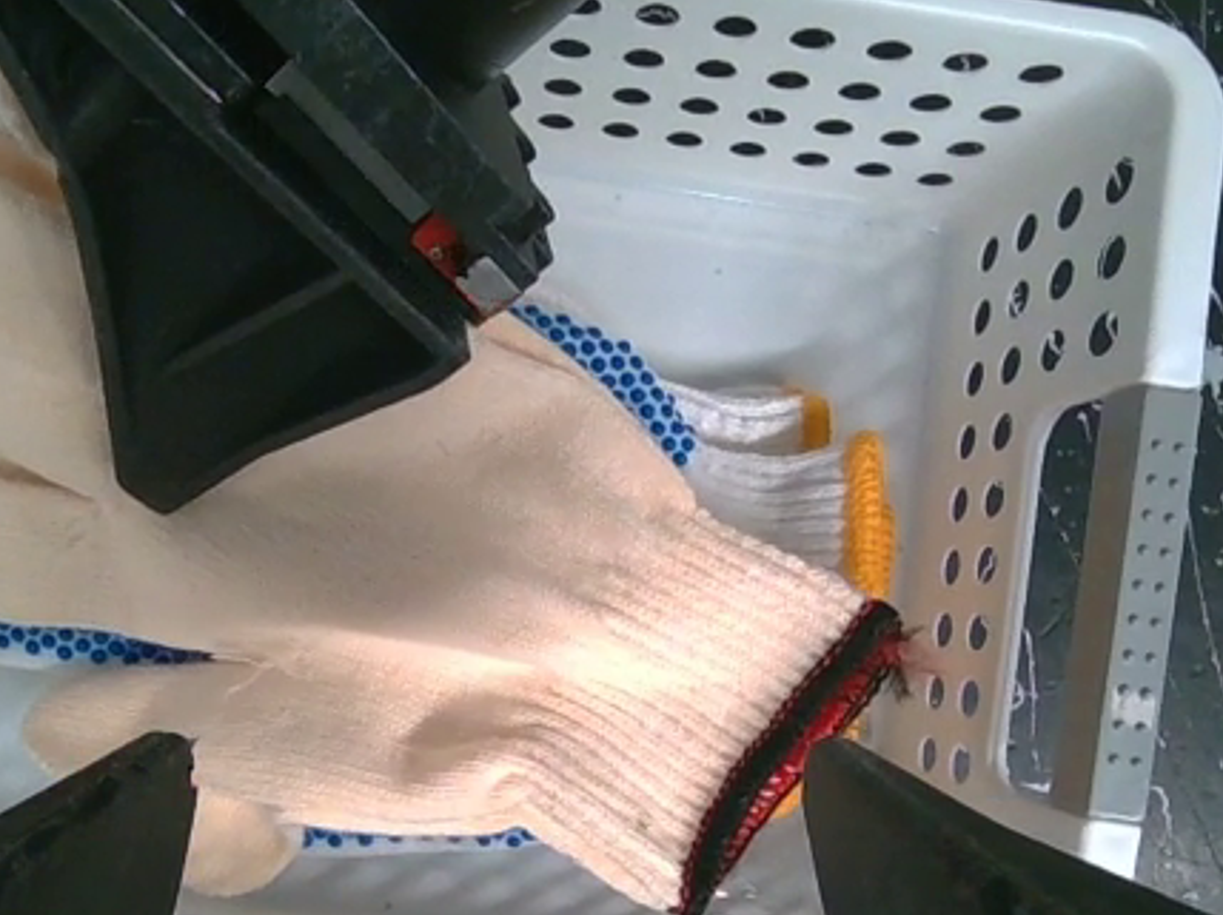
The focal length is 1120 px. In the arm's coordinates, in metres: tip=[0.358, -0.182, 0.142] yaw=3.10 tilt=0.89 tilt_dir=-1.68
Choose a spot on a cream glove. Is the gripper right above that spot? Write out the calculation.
Cream glove: pixel (468, 585)
Where the gripper would land: (474, 719)
Gap right in the picture ≈ -0.001 m
Gap up in the picture ≈ 0.028 m
Picture right, in the arm's axes = (cos(yaw), sin(yaw)) = (cos(3.10), sin(3.10)) = (-0.999, 0.042)
Picture up, in the arm's axes = (-sin(yaw), cos(yaw)) = (-0.042, -0.999)
Move = gap right × picture right + gap up × picture up = -0.001 × (-0.999, 0.042) + 0.028 × (-0.042, -0.999) = (0.000, -0.028) m
Goal = tip + move = (0.358, -0.182) + (0.000, -0.028) = (0.358, -0.210) m
Length of the move = √(0.000² + (-0.028)²) = 0.028 m
Lined up (within 0.02 m)? 0.028 ≥ 0.02, so no
